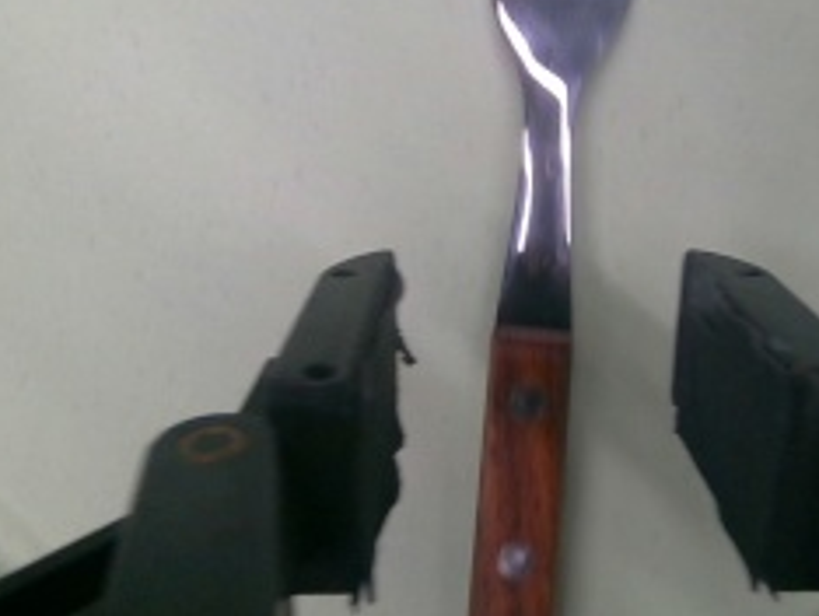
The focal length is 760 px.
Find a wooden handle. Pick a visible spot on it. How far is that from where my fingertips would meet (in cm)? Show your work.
Where the fingertips would meet: at (531, 309), depth ≈ 11.2 cm
Wooden handle: at (516, 547), depth ≈ 11.3 cm
Forward = object depth - fingertip depth = 11.3 - 11.2 = 0.1 cm
Right of the fingertips ≈ -0.2 cm
Down from the fingertips ≈ 3.6 cm
Distance = √(forward² + right² + down²) = √(0.1² + (-0.2)² + 3.6²) = 3.6 cm
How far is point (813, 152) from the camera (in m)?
0.12
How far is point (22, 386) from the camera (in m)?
0.15
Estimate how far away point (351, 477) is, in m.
0.07
